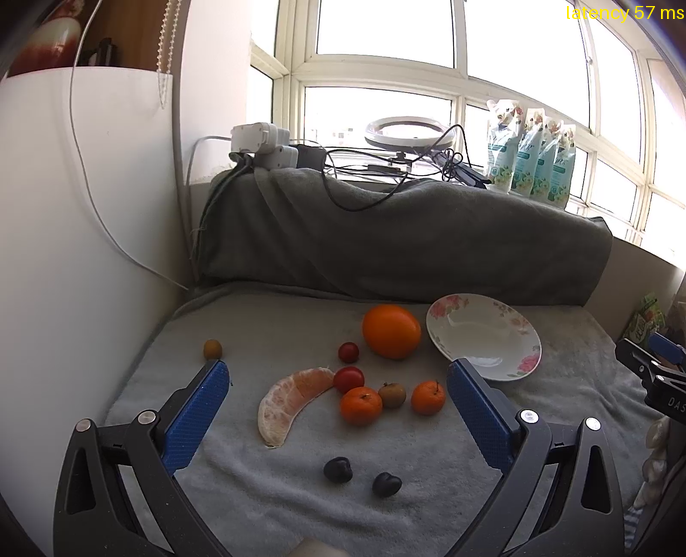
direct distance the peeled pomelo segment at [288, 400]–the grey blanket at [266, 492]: 10 centimetres
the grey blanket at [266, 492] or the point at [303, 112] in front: the grey blanket at [266, 492]
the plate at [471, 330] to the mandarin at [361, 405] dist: 22 centimetres
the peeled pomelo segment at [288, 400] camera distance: 25 centimetres
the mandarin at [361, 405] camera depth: 23 centimetres
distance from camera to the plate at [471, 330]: 35 centimetres
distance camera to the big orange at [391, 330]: 30 centimetres
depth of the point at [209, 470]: 17 centimetres
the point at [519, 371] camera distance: 26 centimetres
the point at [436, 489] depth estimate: 17 centimetres
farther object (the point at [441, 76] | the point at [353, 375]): the point at [441, 76]
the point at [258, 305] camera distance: 40 centimetres
